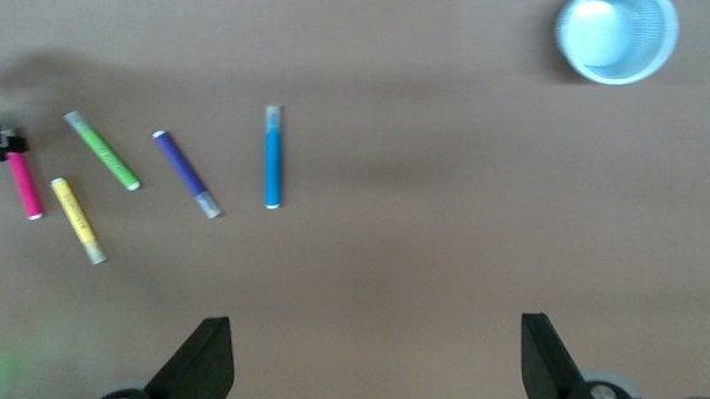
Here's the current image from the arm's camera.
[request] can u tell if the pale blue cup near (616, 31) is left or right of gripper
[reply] right
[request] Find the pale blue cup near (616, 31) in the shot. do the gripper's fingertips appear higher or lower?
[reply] lower
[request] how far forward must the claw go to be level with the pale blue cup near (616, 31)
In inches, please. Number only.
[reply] 13.8
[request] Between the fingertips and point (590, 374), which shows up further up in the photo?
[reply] the fingertips
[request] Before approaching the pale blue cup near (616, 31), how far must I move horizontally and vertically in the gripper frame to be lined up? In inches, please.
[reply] 8.9 right / 5.3 up
